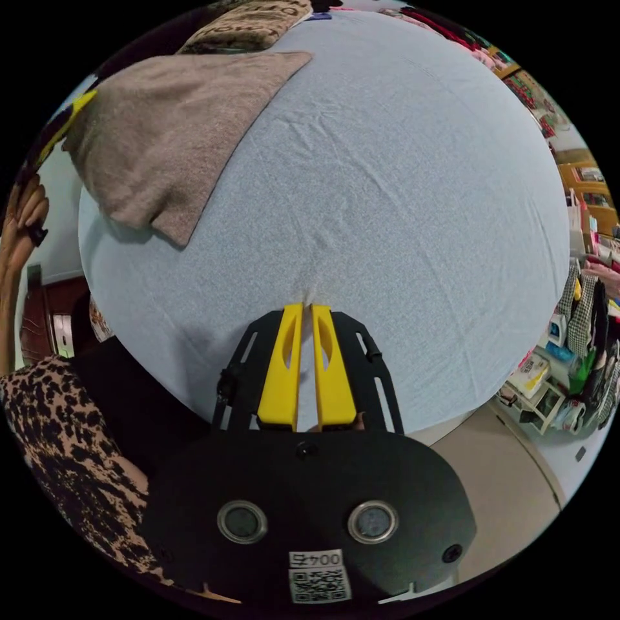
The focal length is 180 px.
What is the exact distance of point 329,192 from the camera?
0.456 feet

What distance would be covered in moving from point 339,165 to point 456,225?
13.6cm

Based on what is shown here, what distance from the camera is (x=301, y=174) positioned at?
13.4 centimetres

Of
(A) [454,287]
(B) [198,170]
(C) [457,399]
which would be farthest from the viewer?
(C) [457,399]

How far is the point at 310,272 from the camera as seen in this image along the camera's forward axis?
161 mm

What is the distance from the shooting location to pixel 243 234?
151mm

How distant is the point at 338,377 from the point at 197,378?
225 mm

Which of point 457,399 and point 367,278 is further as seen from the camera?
point 457,399

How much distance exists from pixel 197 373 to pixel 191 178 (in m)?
0.23

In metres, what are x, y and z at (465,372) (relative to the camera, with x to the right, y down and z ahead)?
(0.222, 0.081, 0.195)

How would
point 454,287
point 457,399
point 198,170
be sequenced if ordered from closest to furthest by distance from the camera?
1. point 198,170
2. point 454,287
3. point 457,399

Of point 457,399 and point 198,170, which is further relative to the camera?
point 457,399

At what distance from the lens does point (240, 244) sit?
6.06 inches

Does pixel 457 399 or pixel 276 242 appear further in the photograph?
pixel 457 399

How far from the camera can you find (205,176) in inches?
4.76

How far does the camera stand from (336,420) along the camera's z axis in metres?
0.06

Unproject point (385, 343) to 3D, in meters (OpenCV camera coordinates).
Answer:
(0.079, 0.029, 0.180)

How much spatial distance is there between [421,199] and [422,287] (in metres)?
0.09

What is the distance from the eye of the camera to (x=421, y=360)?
187 millimetres

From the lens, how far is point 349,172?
0.13m

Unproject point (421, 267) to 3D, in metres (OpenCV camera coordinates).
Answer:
(0.110, -0.049, 0.156)

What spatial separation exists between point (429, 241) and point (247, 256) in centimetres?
17.9

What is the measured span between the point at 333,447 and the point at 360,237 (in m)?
0.16
